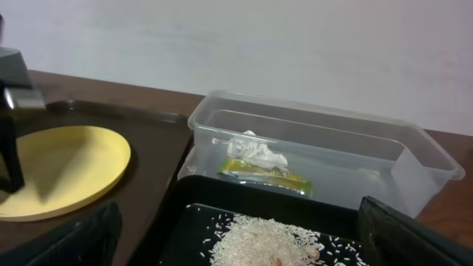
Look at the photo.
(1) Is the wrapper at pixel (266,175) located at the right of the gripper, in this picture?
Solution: Yes.
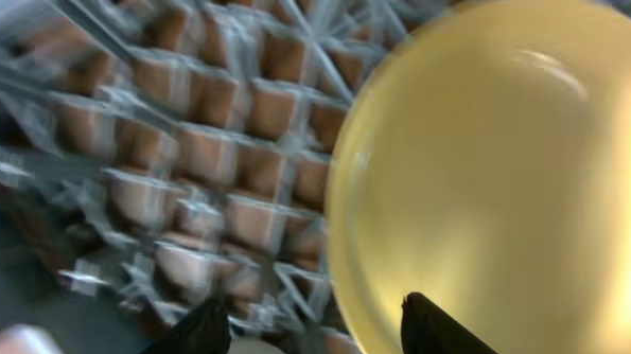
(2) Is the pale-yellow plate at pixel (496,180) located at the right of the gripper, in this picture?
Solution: Yes.
